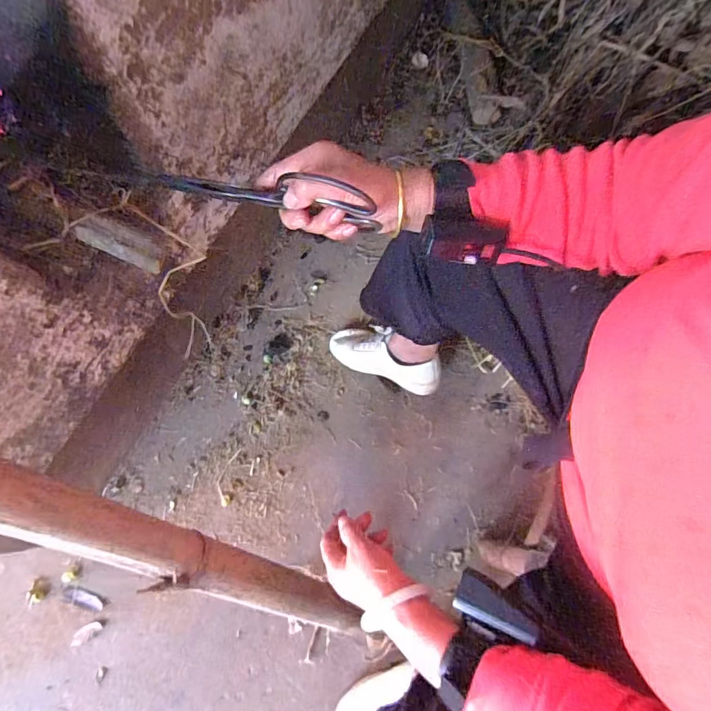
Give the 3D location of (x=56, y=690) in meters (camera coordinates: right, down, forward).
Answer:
(-0.499, 0.560, 0.714)

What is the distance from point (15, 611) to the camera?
75.0cm

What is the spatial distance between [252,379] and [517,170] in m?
0.630

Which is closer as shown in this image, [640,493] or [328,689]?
[640,493]

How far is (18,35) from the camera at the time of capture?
372 mm

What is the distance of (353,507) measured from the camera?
79.8 centimetres

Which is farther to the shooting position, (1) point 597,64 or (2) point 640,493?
(1) point 597,64

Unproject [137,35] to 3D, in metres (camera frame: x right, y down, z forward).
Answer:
(-0.221, -0.323, 0.432)

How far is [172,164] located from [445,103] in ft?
2.500

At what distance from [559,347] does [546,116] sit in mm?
638

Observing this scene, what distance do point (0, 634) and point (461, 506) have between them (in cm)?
84.5

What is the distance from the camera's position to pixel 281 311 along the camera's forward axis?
0.903 m

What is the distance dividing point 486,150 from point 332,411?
2.177 feet

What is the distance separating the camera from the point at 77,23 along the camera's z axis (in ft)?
1.248

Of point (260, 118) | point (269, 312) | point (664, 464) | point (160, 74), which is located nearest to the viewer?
point (664, 464)

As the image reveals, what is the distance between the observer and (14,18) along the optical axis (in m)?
0.361

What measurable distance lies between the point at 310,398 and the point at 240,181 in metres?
0.412

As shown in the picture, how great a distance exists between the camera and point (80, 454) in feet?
2.539

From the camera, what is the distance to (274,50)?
0.626 m

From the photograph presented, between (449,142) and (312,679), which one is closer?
(312,679)

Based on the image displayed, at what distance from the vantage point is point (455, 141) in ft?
3.130

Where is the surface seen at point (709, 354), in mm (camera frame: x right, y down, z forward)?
(208, -1, 251)

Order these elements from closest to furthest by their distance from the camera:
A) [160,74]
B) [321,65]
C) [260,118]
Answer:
[160,74]
[260,118]
[321,65]
